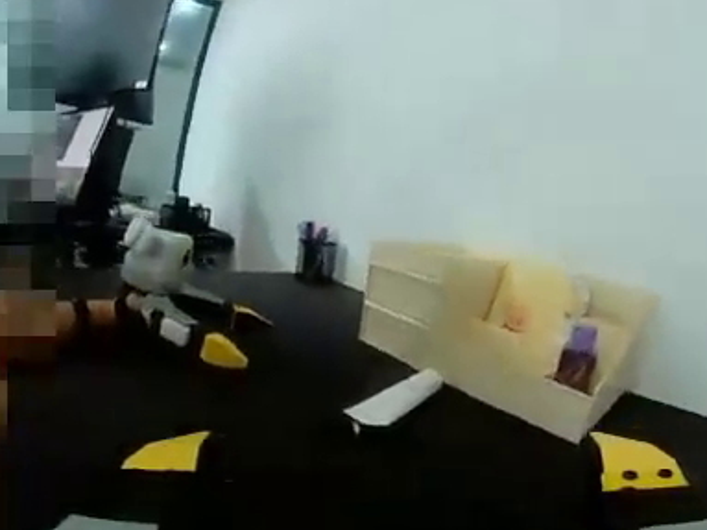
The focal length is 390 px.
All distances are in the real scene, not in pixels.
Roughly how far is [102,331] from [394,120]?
2.286ft

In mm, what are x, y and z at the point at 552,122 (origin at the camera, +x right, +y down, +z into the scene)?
(308, -226, 527)

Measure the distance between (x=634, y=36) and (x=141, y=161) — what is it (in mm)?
2640

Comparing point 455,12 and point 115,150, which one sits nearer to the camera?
point 455,12

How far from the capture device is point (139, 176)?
227.7 cm

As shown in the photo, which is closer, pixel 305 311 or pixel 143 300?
pixel 143 300

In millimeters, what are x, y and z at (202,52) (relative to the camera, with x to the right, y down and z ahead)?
(-1083, -1427, 2248)

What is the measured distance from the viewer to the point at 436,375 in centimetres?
40.4

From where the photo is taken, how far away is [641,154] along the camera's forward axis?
1.370 feet

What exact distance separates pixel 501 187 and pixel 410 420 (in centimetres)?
42.7

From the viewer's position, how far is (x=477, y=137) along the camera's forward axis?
646 mm

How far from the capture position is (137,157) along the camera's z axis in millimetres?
2242

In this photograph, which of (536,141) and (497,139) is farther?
(497,139)

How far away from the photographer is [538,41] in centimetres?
53.5

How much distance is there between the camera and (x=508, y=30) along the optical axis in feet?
1.90

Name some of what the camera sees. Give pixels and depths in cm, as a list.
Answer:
- monitor [124,4]: 58.5 cm

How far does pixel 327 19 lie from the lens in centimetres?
106.1

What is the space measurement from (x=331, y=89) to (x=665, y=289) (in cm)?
94.3
